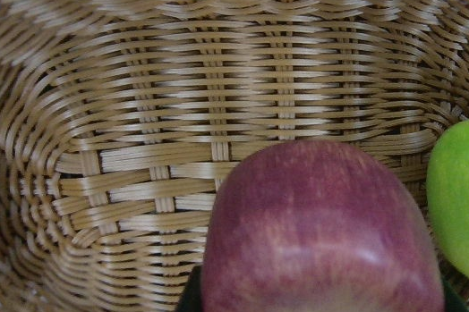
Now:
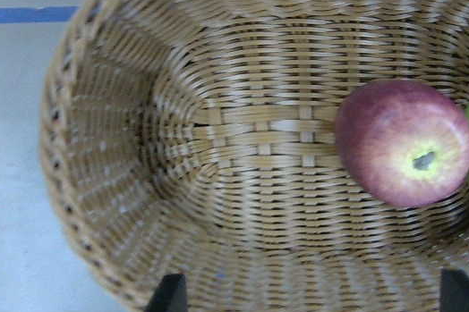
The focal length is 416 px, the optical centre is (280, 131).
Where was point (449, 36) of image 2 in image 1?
[414, 38]
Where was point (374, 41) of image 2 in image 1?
[313, 49]
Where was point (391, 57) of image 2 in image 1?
[337, 70]
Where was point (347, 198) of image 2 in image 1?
hidden
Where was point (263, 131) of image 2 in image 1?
[162, 180]
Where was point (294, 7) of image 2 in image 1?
[195, 4]
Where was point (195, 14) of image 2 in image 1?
[45, 19]
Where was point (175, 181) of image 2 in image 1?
[40, 255]
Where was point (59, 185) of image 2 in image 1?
out of view
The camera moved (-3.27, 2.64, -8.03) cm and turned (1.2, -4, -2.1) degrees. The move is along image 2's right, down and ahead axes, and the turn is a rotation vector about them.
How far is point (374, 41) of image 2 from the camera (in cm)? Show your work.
Same point in image 1: (313, 49)
Lens distortion: small
Corrected for the turn = (313, 49) rotated by (-1.2, 4, 2.1) degrees = (345, 59)
Disparity in x = 345 - 374 = -29 px
Pixels from centre = 345 - 280 = 65 px
Depth = (focal length * move right - pixels from centre * move ahead) / disparity = (416 * (-3.27) - 65 * (-8.03)) / (-29) = (-1360.32 - (-521.95)) / (-29) = -838.37 / (-29) = 28.9 cm
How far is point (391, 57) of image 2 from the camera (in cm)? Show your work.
Same point in image 1: (337, 70)
Lens distortion: small
Corrected for the turn = (337, 70) rotated by (-1.2, 4, 2.1) degrees = (369, 81)
Disparity in y = 81 - 57 = 24 px
Pixels from centre = 81 - 131 = -50 px
Depth = (focal length * move down - pixels from centre * move ahead) / disparity = (416 * 2.64 - (-50) * (-8.03)) / 24 = (1098.24 - 401.5) / 24 = 696.74 / 24 = 29.0 cm
